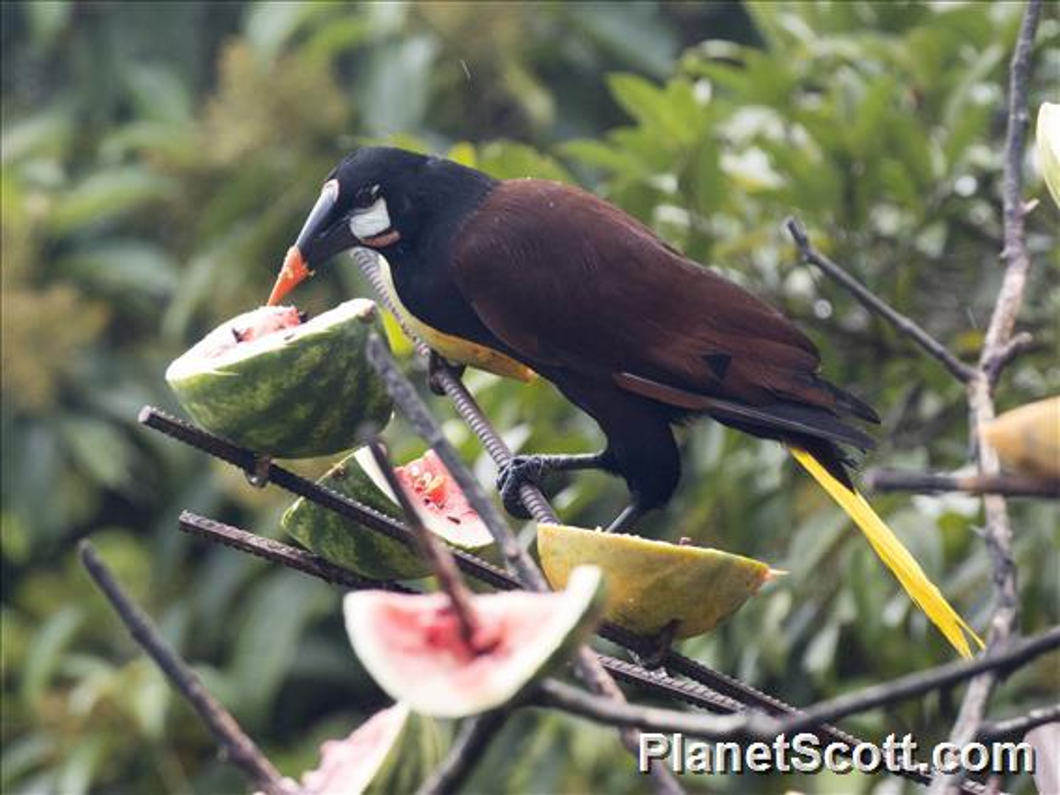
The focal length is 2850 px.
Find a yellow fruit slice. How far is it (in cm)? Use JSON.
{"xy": [654, 577], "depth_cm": 133.0}
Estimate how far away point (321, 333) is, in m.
1.35
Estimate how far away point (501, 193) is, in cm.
188.3
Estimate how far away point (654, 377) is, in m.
1.78
